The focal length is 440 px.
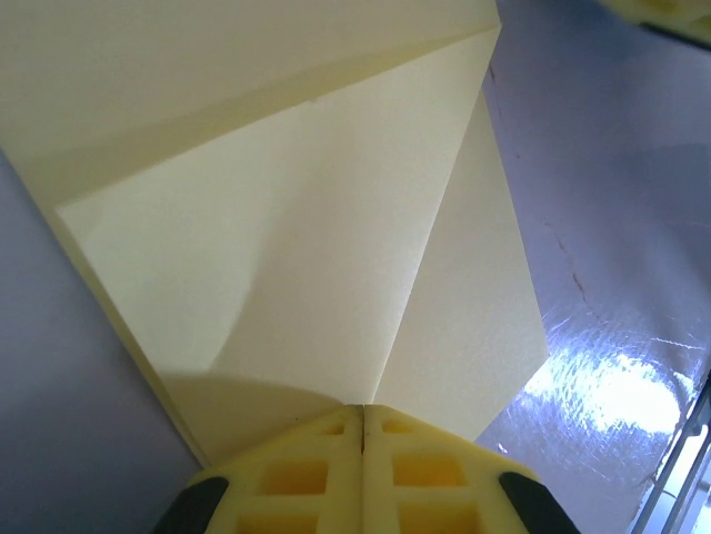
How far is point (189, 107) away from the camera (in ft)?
0.23

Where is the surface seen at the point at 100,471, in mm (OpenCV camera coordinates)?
(-40, 32, 67)

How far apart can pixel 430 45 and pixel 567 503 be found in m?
0.16

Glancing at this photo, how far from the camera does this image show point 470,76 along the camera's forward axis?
108mm

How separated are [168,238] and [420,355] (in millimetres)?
64

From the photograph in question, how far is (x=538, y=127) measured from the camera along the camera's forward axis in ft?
0.42

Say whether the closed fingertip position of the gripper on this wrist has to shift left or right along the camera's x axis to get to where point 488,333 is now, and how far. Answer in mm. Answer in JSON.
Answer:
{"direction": "right", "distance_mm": 35}

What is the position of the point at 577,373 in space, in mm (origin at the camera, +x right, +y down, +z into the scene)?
(77, 37, 151)

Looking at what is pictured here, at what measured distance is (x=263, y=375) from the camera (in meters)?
0.08

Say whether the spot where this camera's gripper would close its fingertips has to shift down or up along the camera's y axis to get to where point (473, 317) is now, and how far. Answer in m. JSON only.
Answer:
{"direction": "up", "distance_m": 0.021}

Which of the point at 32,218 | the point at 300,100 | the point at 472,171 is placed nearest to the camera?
the point at 32,218

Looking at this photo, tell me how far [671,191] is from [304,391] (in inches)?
7.33

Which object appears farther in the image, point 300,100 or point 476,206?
point 476,206

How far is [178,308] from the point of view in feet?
0.23

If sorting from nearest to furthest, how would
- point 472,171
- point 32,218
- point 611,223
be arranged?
1. point 32,218
2. point 472,171
3. point 611,223

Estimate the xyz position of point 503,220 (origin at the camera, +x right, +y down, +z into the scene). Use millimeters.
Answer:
(41, -13, 121)

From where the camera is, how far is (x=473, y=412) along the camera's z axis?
0.12m

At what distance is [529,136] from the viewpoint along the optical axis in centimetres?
12.5

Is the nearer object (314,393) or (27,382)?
(27,382)

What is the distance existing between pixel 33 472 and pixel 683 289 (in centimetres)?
24.6

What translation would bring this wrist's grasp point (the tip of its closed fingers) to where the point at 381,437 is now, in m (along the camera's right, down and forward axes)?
(0.003, -0.005, -0.018)

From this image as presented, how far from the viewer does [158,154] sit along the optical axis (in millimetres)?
68

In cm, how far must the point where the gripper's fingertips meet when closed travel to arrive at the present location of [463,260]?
4.8

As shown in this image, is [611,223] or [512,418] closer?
[512,418]

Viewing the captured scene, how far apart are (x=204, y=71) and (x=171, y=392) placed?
53mm

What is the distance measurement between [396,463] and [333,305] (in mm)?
32

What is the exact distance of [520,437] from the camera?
133mm
